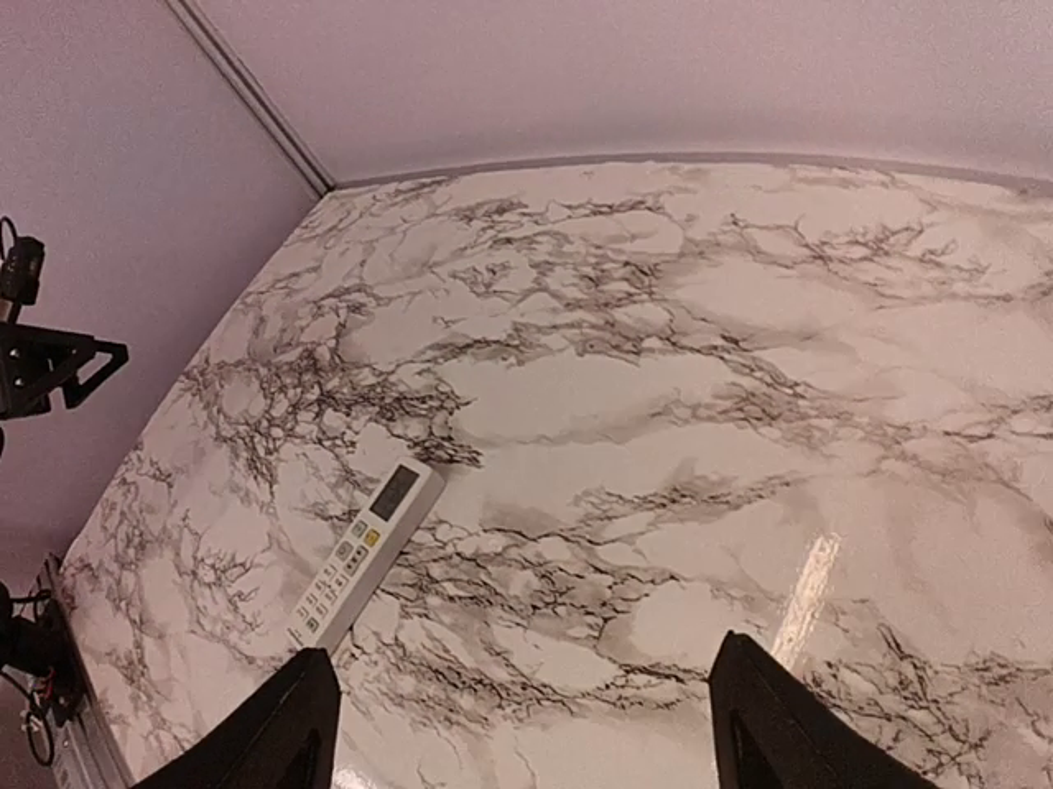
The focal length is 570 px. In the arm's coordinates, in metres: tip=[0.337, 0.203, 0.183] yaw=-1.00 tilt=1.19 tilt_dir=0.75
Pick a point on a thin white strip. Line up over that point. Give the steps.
Thin white strip: at (807, 604)
Spot straight below the gripper: (687, 728)
Offset right in the picture: about 0.065 m
Offset up in the picture: about 0.047 m
Picture right, in the arm's axes = (cos(yaw), sin(yaw)) = (cos(-1.00), sin(-1.00)) = (0.540, -0.841)
Picture up, in the arm's axes = (-sin(yaw), cos(yaw)) = (0.841, 0.540)
Move = offset right * picture right + offset up * picture up = 0.065 * (0.540, -0.841) + 0.047 * (0.841, 0.540) = (0.075, -0.029) m
New position = tip + move = (0.337, 0.203) + (0.075, -0.029) = (0.412, 0.174) m
Distance to move = sqrt(0.075^2 + (-0.029)^2) = 0.080 m
Lined up to begin with (within 0.02 m)? 0.080 >= 0.02, so no
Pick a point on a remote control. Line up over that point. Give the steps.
Remote control: at (364, 554)
Spot straight below the gripper: (687, 728)
Offset right in the picture: about -0.181 m
Offset up in the picture: about 0.118 m
Picture right, in the arm's axes = (cos(yaw), sin(yaw)) = (cos(-1.00), sin(-1.00)) = (0.540, -0.841)
Picture up, in the arm's axes = (-sin(yaw), cos(yaw)) = (0.841, 0.540)
Move = offset right * picture right + offset up * picture up = -0.181 * (0.540, -0.841) + 0.118 * (0.841, 0.540) = (0.001, 0.216) m
New position = tip + move = (0.337, 0.203) + (0.001, 0.216) = (0.338, 0.419) m
Distance to move = sqrt(0.001^2 + 0.216^2) = 0.216 m
Lined up to begin with (within 0.02 m)? 0.216 >= 0.02, so no
